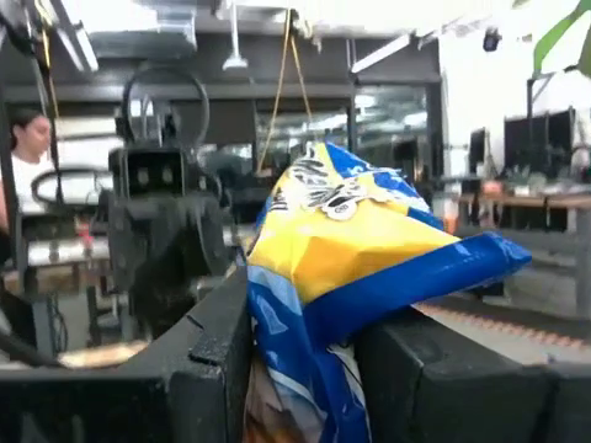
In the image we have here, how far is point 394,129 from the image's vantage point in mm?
4870

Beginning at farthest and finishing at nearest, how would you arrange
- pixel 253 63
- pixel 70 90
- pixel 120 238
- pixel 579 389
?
pixel 253 63
pixel 70 90
pixel 120 238
pixel 579 389

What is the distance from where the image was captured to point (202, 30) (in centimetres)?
416.6

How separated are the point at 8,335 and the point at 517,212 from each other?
3.718 meters

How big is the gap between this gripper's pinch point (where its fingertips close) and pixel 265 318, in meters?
0.024

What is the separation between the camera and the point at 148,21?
375.3cm

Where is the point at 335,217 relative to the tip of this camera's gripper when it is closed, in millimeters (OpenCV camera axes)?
(8, -19, -13)

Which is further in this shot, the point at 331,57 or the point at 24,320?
the point at 331,57

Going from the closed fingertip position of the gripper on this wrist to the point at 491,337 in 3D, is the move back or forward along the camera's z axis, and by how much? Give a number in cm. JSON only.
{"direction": "forward", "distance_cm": 245.3}

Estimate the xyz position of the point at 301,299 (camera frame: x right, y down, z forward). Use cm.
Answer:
(0.1, 1.7, 8.8)

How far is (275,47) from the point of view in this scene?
14.499 feet

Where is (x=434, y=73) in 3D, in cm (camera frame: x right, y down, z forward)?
(158.8, -171.3, 473.1)

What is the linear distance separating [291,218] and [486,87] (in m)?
4.823

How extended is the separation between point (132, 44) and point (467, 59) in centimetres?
351.1

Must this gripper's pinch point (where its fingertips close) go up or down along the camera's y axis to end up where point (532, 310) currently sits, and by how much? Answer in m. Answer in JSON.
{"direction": "down", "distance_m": 0.612}

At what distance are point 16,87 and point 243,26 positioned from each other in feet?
9.543

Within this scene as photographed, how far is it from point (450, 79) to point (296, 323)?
499.4 cm

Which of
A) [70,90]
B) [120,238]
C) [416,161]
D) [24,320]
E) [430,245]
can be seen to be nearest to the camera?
[430,245]

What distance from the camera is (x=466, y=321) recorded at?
2848 mm

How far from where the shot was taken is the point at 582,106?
136.77 inches

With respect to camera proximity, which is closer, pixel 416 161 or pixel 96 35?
pixel 96 35

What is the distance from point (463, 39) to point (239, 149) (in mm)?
2644

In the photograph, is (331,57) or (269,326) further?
(331,57)

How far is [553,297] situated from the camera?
3141 millimetres

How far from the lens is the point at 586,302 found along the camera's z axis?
112.28 inches

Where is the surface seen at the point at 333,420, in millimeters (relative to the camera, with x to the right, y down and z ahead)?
(8, 41, 84)

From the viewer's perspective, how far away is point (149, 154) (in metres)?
0.291
